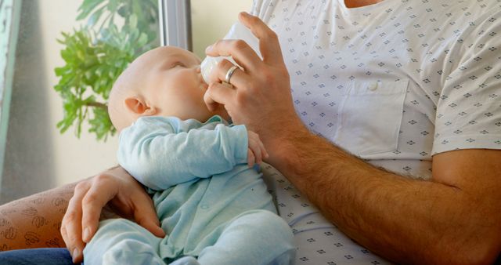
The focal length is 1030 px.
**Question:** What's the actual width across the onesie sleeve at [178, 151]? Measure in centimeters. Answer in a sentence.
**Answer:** The breadth of the onesie sleeve at [178, 151] is about 6.9 centimeters.

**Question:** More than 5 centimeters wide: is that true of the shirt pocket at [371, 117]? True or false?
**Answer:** True.

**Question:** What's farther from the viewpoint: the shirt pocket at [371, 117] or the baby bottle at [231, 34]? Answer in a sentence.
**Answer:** Of the shirt pocket at [371, 117] and the baby bottle at [231, 34], the one farther from the camera is the baby bottle.

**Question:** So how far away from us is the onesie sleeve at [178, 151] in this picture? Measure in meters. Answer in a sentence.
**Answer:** The distance from the camera to the onesie sleeve at [178, 151] is 1.151 meters.

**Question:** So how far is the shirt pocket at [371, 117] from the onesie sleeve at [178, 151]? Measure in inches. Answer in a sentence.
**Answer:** The onesie sleeve at [178, 151] lies at a distance from the shirt pocket at [371, 117] of about 10.4 inches.

